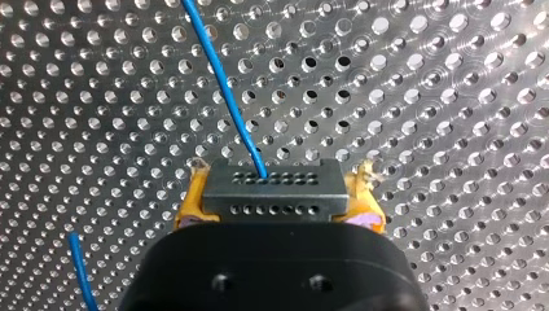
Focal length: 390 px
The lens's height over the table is 9.1in.
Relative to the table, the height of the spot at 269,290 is 7.3in.
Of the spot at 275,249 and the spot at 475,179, the spot at 475,179 is lower.
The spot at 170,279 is 7.3in above the table.
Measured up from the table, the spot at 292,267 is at 7.0in.
